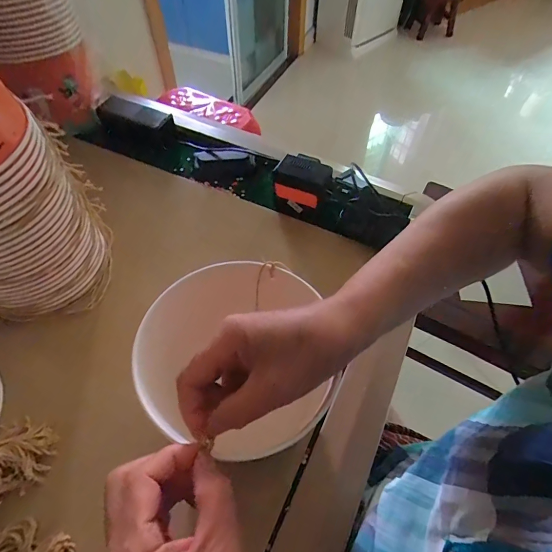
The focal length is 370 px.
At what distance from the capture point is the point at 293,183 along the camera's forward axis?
20.70 inches

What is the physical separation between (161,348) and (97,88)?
58.9cm

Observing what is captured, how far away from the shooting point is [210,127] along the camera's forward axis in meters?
0.693

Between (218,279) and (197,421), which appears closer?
(197,421)

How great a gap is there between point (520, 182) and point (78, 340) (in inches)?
19.64

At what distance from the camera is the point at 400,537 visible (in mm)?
298

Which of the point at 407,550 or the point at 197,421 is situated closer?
the point at 197,421

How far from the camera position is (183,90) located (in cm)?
102.8

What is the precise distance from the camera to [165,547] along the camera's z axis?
7.70 inches

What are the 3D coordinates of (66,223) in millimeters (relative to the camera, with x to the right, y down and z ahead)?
(-235, -59, 414)

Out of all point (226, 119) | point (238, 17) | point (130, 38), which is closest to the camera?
point (226, 119)

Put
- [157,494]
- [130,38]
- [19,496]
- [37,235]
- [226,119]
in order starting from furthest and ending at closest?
[130,38] > [226,119] > [37,235] > [19,496] > [157,494]

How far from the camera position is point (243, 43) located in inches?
81.26

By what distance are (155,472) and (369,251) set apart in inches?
15.53

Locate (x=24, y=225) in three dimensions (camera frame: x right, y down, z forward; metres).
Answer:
(-0.255, -0.052, 0.374)

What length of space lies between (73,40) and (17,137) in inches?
13.93

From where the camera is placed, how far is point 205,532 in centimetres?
20.6

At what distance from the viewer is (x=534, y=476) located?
230 millimetres

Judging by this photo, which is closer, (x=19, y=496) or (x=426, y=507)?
(x=426, y=507)

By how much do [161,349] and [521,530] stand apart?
0.272 metres

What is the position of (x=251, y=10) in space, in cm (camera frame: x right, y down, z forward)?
(-13.5, -145.4, 202.3)

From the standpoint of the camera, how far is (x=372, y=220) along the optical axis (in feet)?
1.743

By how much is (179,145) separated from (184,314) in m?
0.400
